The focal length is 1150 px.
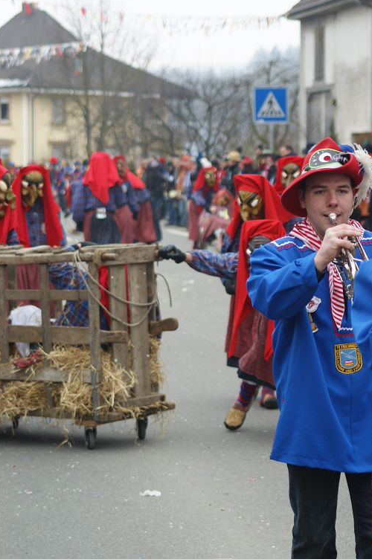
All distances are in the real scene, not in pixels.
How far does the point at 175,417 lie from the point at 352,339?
503 cm

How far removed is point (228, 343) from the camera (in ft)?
28.0

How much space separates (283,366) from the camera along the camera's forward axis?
3.83 meters

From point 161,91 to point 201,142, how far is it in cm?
385

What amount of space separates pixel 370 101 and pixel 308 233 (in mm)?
30386

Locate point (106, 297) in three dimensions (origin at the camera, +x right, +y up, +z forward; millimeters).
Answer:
(-519, -119, 7533)

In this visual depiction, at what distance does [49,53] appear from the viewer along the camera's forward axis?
44.1 metres

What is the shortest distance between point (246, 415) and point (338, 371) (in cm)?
498

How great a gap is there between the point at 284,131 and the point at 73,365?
43857 mm

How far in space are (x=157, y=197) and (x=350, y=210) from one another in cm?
2665

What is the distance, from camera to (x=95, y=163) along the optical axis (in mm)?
16560

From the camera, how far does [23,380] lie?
7.64 m

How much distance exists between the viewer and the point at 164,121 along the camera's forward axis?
54.8 metres

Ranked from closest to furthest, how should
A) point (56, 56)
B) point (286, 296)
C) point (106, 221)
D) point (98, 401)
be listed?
1. point (286, 296)
2. point (98, 401)
3. point (106, 221)
4. point (56, 56)

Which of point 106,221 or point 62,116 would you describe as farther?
point 62,116

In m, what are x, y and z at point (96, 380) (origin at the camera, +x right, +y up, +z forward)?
(-0.58, -0.65, 7.38)

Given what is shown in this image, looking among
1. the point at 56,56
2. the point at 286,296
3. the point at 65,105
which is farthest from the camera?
the point at 65,105

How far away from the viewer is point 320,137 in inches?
1496

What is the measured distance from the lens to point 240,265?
744 centimetres

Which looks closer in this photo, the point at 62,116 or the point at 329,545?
the point at 329,545

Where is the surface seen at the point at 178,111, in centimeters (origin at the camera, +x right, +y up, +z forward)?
(-36, 763, 5242)

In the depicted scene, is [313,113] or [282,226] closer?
[282,226]

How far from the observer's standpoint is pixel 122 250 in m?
7.44
